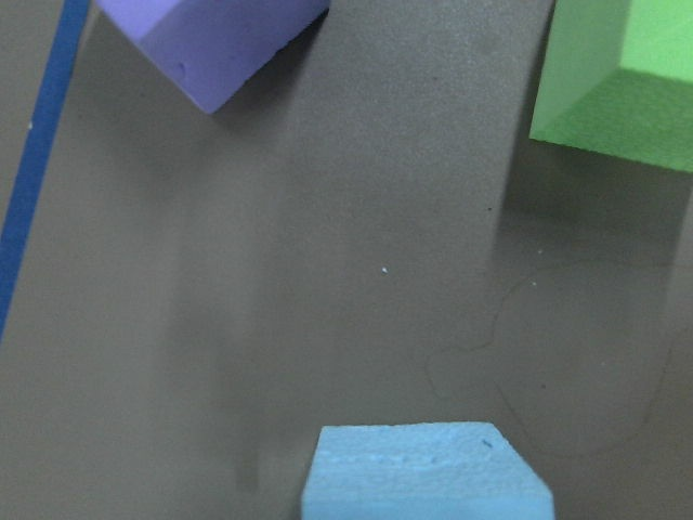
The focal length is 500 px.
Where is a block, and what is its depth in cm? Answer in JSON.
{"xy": [444, 470], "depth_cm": 13.1}
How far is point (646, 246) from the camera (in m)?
0.174
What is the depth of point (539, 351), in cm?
17.4
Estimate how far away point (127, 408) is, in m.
0.176
